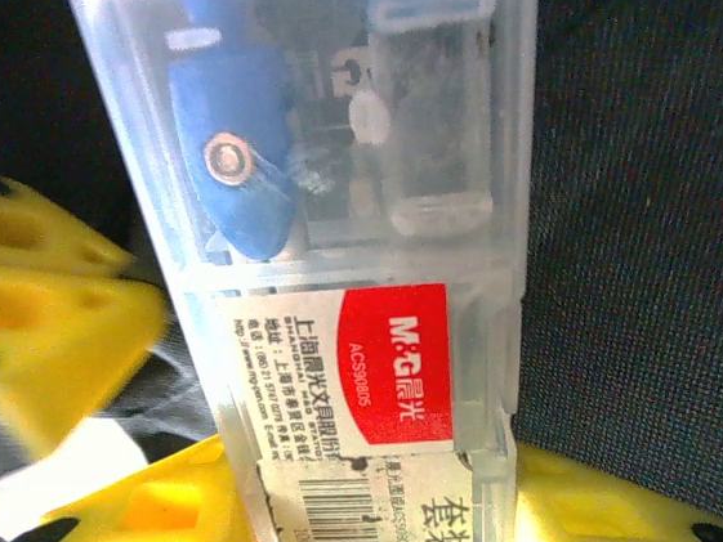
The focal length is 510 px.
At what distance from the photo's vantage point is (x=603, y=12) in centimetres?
11.3

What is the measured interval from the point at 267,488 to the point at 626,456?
0.109 metres

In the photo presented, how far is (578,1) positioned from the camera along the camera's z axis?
115 millimetres

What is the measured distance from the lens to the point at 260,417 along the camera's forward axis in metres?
0.068

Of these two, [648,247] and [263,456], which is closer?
[263,456]

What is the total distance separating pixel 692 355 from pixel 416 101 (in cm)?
11.1

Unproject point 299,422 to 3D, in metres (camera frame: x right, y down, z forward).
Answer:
(-0.008, 0.021, 0.068)

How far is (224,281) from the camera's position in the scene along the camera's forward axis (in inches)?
2.43

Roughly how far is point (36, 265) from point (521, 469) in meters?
0.095

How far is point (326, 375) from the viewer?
65 mm

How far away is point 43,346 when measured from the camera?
0.290 ft

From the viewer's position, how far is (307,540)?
0.077 meters

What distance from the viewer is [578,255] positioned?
0.129 metres

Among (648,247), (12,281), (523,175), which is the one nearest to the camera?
(523,175)

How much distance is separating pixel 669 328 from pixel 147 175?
0.124 m

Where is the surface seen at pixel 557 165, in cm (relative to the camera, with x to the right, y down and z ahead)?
(4.9, -2.6, 12.6)

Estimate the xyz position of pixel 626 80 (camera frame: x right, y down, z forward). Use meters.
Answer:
(0.061, -0.044, 0.115)

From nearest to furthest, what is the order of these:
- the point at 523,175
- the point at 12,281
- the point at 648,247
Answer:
the point at 523,175 → the point at 12,281 → the point at 648,247

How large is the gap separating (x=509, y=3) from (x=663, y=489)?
0.138 meters

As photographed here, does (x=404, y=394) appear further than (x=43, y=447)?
No

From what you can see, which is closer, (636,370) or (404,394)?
(404,394)

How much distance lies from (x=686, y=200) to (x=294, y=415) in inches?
4.10

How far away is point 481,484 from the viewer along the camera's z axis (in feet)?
0.232
